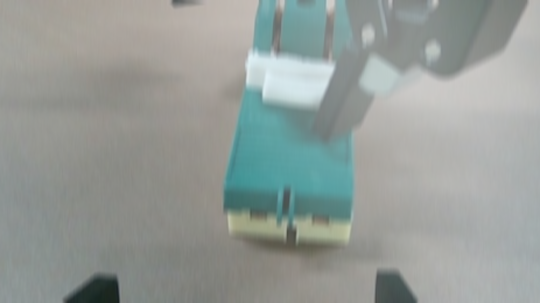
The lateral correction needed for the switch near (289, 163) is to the right.
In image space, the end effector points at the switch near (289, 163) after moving up.
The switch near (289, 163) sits 154 mm from the camera.
